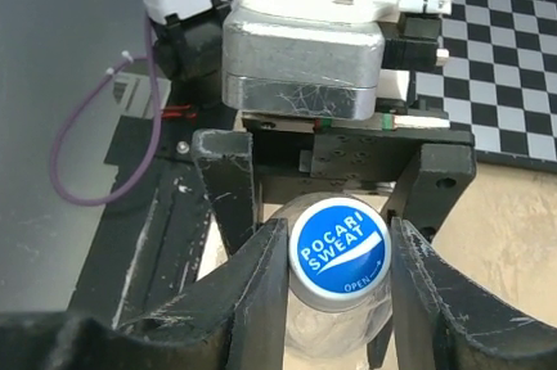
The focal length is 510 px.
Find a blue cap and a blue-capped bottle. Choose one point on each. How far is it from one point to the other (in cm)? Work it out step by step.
Blue cap: at (340, 238), depth ~ 13.3 cm
Blue-capped bottle: at (340, 306), depth ~ 13.0 cm
Gap across the image ~ 1.7 cm
Depth gap = 13.3 - 13.0 = 0.3 cm
Total distance = sqrt(gap across the image**2 + depth gap**2) = sqrt(1.7**2 + 0.3**2) = 1.7 cm
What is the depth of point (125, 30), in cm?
64.7
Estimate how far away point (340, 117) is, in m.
0.14
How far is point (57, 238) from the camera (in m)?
0.51
